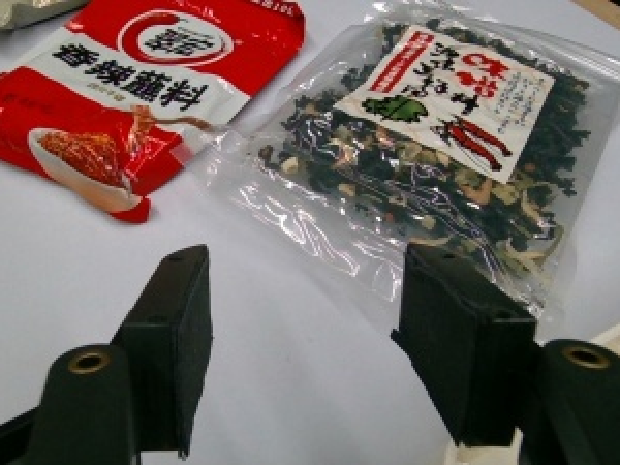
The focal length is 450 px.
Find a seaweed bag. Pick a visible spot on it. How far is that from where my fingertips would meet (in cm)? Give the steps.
Where the fingertips would meet: pixel (303, 274), depth ~ 11.2 cm
Seaweed bag: pixel (428, 143), depth ~ 23.4 cm
Ahead = object depth - fingertip depth = 23.4 - 11.2 = 12.2 cm
Right of the fingertips ~ 7.5 cm
Down from the fingertips ~ -6.1 cm
Straight-line distance = sqrt(ahead**2 + right**2 + down**2) = sqrt(12.2**2 + 7.5**2 + (-6.1)**2) = 15.6 cm
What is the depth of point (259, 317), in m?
0.207
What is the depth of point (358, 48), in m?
0.299
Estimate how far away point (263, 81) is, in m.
0.291
